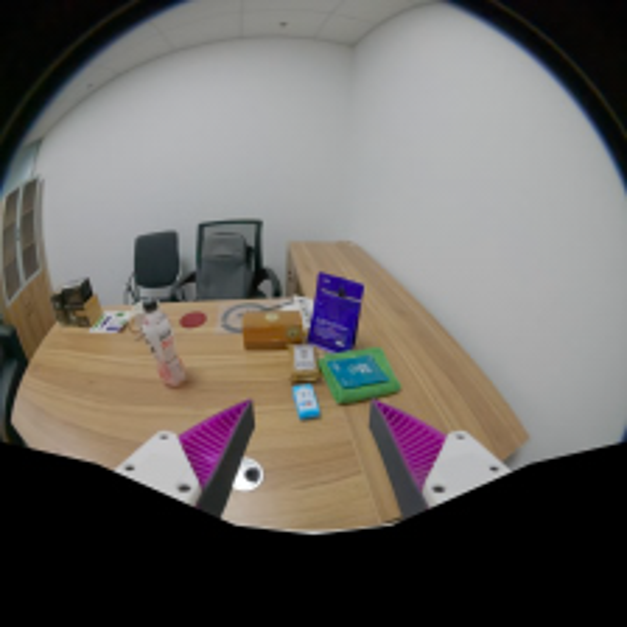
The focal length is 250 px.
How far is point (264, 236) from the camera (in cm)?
180.8
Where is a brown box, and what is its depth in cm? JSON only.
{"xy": [270, 328], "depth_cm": 59.5}
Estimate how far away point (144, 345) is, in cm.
57.8
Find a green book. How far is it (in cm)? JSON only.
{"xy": [356, 376], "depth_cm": 51.7}
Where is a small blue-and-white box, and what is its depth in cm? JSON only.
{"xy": [309, 401], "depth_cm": 46.6}
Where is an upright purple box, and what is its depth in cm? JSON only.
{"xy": [340, 309], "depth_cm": 59.8}
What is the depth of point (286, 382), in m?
0.535
